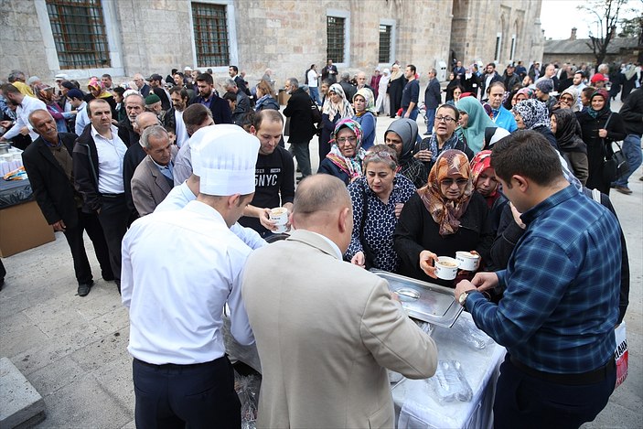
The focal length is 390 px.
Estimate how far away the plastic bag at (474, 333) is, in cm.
199.8
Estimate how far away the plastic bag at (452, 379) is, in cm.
167.4
